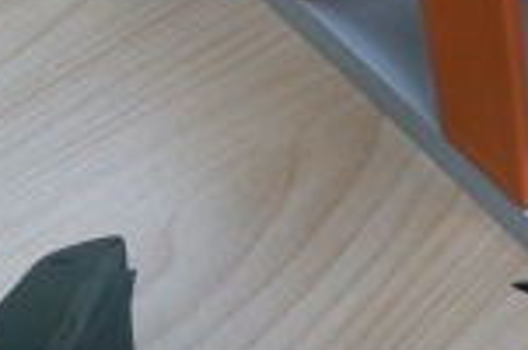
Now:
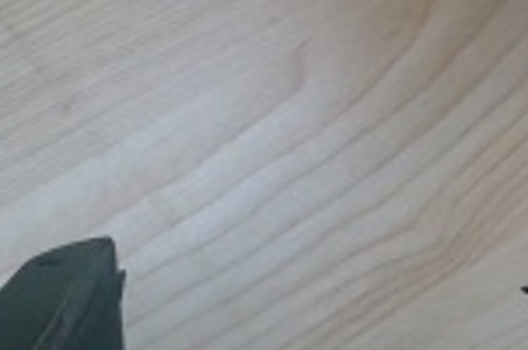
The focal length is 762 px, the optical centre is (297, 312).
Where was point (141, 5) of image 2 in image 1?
[5, 189]
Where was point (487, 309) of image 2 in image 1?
out of view
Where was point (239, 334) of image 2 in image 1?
out of view
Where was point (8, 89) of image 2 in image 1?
out of view
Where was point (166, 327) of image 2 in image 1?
out of view
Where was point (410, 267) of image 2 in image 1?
out of view
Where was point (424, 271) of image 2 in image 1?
out of view
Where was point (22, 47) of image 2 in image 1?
out of view
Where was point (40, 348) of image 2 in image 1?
on the gripper
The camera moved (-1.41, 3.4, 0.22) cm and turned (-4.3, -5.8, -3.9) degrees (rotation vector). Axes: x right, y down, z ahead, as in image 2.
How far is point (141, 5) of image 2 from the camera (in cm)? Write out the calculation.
In image 1: (5, 189)
Lens distortion: small
With the camera's turn undone = (5, 189) rotated by (4.3, 5.8, 3.9) degrees = (97, 118)
Disparity in y = 118 - 5 = 113 px
Pixels from centre = 118 - 312 = -194 px
Depth = (focal length * move down - pixels from centre * move ahead) / disparity = (762 * 3.4 - (-194) * 0.22) / 113 = (2590.8 - (-42.68)) / 113 = 2633.48 / 113 = 23.3 cm
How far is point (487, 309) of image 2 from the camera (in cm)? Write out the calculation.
In image 1: out of view, so can't triangulate
Depth ≈ 20.7 cm
